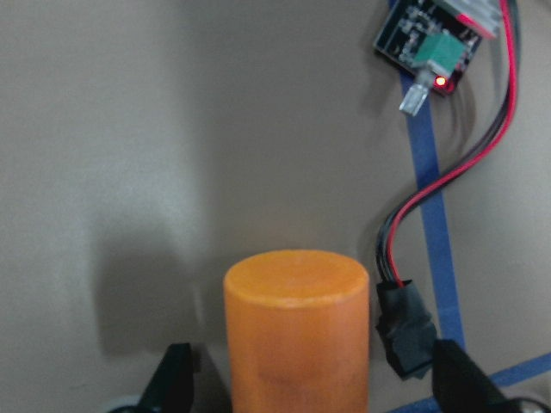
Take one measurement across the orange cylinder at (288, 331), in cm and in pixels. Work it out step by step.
True size ≈ 4.4 cm
Opposite edges: (227, 331), (368, 331)
Size in the image = 368 − 227 = 141 px
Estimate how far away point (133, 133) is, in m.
0.133
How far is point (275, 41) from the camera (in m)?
0.135
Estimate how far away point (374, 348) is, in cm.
16.6
